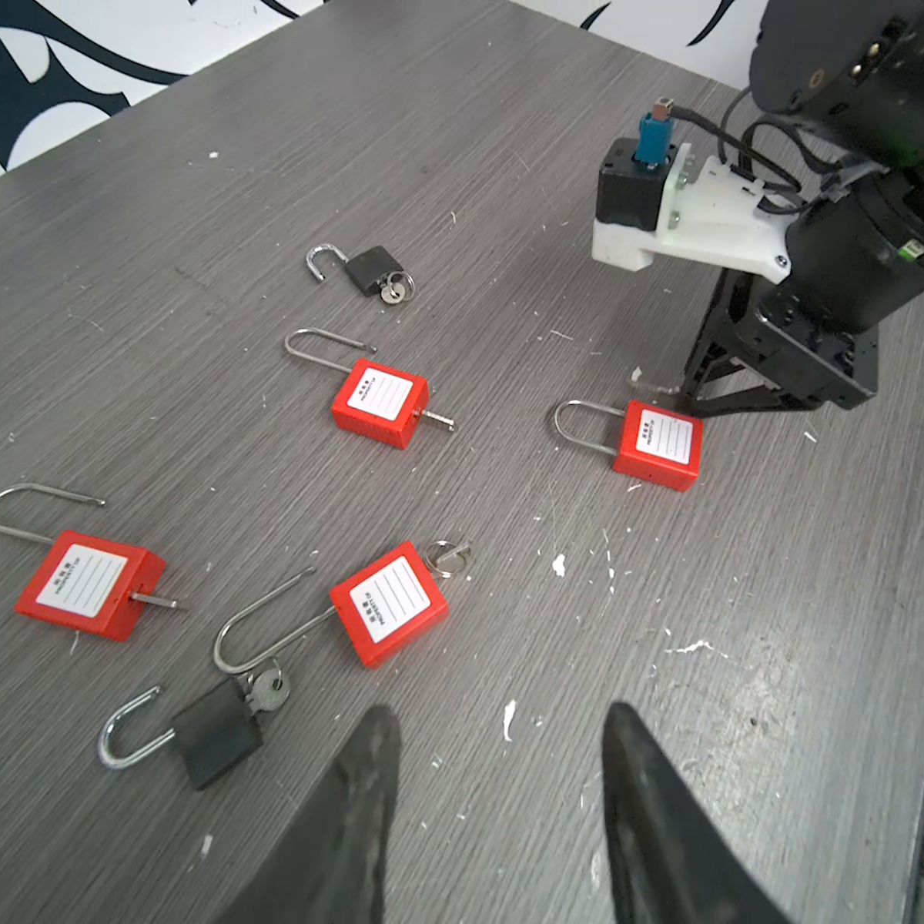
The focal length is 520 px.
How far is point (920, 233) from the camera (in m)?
0.195
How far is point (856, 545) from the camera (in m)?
0.298
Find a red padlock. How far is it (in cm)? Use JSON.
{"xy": [657, 453], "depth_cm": 29.6}
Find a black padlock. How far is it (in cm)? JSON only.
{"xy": [211, 733], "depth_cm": 22.3}
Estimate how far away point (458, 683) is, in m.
0.251
